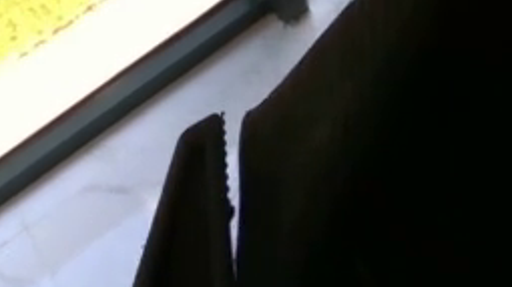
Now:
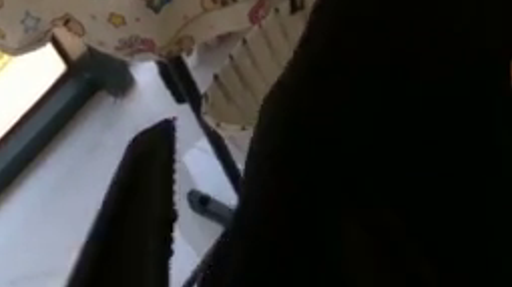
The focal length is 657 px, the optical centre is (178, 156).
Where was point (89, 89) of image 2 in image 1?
[260, 10]
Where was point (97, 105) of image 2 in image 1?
[263, 28]
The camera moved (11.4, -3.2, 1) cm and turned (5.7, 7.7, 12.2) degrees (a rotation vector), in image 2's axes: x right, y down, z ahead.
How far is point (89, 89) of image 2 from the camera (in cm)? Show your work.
Match in image 1: (260, 10)
Lens distortion: small
Without the rotation = (260, 10) rotated by (-5.7, -7.7, -12.2) degrees = (146, 73)
Parallax in x = 146 - 89 = 57 px
Pixels from centre = 146 - 178 = -32 px
Depth = (focal length * move right - pixels from centre * move ahead) / parallax = (657 * 11.4 - (-32) * 1) / 57 = (7489.8 - (-32)) / 57 = 7521.8 / 57 = 132.0 cm
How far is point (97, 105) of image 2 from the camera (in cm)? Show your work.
Match in image 1: (263, 28)
Lens distortion: small
Without the rotation = (263, 28) rotated by (-5.7, -7.7, -12.2) degrees = (153, 90)
Parallax in x = 153 - 97 = 56 px
Pixels from centre = 153 - 178 = -25 px
Depth = (focal length * move right - pixels from centre * move ahead) / parallax = (657 * 11.4 - (-25) * 1) / 56 = (7489.8 - (-25)) / 56 = 7514.8 / 56 = 134.2 cm
